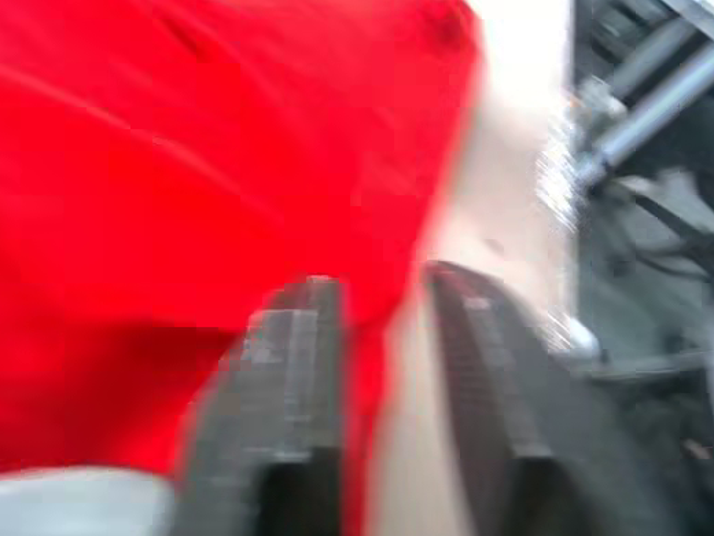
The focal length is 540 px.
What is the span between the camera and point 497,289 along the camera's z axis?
83 mm

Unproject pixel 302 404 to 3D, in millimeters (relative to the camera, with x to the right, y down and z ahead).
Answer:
(-6, 15, 61)

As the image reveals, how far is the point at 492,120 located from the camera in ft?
1.044

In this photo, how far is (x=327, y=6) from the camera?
306mm

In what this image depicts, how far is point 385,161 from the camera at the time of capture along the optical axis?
0.241 meters

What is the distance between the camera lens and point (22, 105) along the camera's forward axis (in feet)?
0.535

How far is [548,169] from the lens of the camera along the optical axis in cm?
31.4

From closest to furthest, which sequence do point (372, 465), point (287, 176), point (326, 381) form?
point (326, 381), point (372, 465), point (287, 176)

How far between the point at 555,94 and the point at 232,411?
1.253ft

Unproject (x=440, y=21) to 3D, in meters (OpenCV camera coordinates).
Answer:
(0.055, -0.163, 0.356)

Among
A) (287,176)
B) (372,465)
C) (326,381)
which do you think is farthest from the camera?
(287,176)

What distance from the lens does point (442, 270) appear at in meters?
0.088

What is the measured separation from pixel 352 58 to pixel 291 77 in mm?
54

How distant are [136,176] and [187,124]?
0.129 ft

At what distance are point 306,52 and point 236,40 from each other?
0.126ft

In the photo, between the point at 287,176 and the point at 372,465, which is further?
the point at 287,176

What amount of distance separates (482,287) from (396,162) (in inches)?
6.76

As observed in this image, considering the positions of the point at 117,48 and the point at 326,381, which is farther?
the point at 117,48

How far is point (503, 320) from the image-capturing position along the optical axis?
7.5cm

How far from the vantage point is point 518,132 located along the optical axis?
0.324 metres

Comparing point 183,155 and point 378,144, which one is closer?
point 183,155

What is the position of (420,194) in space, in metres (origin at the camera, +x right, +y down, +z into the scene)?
(0.028, -0.032, 0.239)

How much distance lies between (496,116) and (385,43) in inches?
3.07
